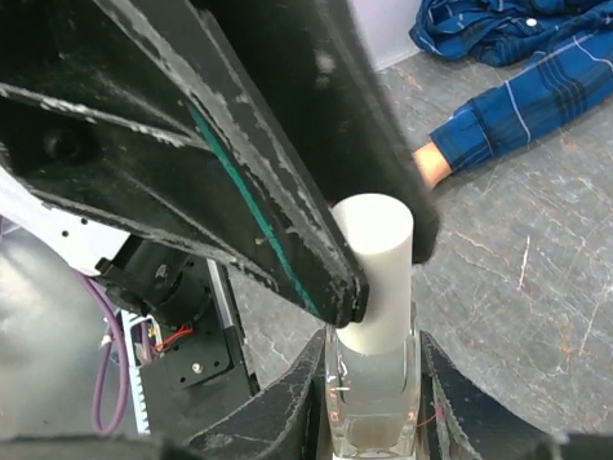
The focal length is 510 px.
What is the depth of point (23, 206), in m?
0.40
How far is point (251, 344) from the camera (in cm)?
55.7
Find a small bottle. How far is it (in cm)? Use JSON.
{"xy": [372, 355], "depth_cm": 10.3}
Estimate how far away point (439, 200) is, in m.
0.60
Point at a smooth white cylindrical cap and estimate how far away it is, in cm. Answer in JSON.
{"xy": [374, 222], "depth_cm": 8.7}
